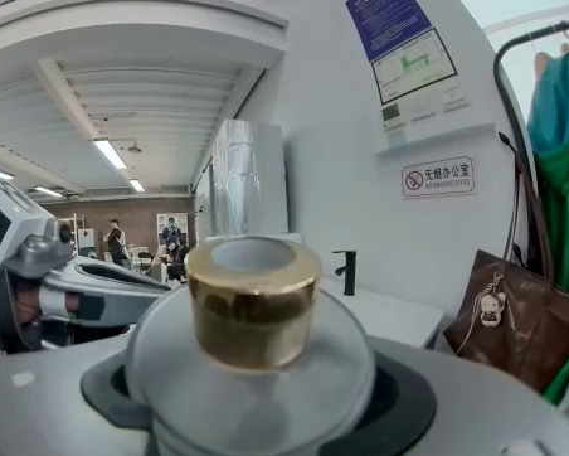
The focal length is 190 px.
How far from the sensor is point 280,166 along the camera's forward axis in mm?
1113

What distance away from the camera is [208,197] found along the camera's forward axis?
4.579ft

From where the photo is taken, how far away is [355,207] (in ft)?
2.71

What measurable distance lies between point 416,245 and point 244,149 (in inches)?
36.26

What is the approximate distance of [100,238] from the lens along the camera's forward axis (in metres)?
3.62

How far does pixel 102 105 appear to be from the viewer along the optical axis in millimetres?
1413

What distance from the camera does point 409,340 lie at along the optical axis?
40.1 cm

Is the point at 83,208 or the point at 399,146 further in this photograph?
the point at 83,208

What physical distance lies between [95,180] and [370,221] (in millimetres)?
5768

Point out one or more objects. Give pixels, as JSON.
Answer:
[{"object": "bottle", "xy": [252, 347]}]

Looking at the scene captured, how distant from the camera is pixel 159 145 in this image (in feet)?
9.25

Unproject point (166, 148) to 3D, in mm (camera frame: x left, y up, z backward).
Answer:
(2137, 1538, -2975)

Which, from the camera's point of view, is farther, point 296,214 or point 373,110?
point 296,214

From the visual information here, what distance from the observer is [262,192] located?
3.445ft

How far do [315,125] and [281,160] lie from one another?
0.918 ft

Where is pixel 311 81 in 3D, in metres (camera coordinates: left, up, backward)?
(-0.186, 0.862, -0.984)

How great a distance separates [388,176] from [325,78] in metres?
0.66

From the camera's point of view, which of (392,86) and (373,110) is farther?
(373,110)
